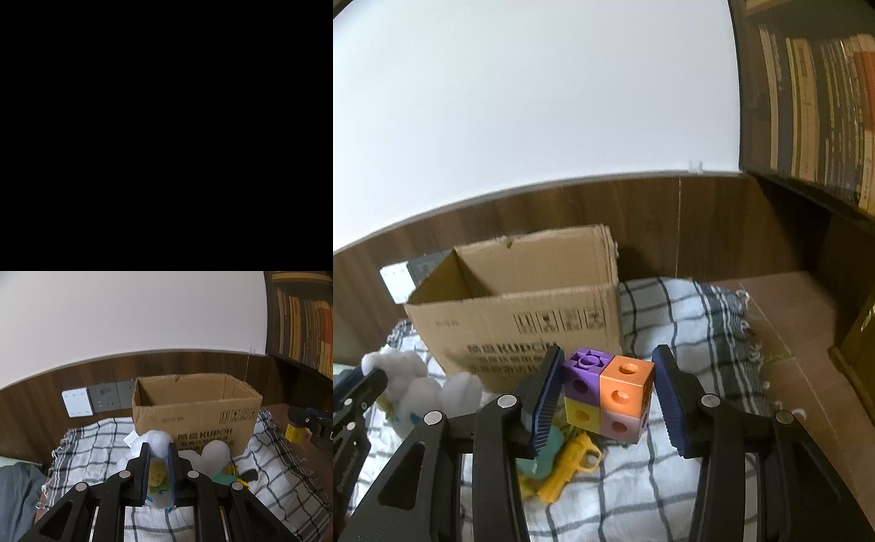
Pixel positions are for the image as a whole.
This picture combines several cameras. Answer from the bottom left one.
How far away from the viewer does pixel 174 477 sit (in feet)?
0.24

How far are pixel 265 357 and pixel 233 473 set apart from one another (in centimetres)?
41.0

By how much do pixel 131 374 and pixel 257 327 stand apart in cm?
47.4

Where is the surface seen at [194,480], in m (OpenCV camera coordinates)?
(0.016, 0.040, 0.070)

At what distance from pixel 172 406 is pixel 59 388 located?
0.36 meters

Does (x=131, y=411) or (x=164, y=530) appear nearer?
(x=164, y=530)

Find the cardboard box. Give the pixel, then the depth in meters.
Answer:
[195,413], 0.217 meters

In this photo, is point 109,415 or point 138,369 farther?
point 109,415

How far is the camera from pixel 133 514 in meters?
0.19

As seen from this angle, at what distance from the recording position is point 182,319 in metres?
0.36

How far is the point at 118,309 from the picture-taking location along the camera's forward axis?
314 millimetres

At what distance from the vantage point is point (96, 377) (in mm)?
354

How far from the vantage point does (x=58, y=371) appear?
318 millimetres

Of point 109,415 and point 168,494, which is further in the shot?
point 109,415

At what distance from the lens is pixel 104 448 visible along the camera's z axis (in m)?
0.32

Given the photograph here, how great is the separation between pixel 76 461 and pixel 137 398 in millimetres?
222

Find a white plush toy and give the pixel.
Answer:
(159, 442)

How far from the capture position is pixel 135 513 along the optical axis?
19.2 centimetres

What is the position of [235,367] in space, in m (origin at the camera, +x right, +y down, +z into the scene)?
(0.219, -0.123, 0.411)
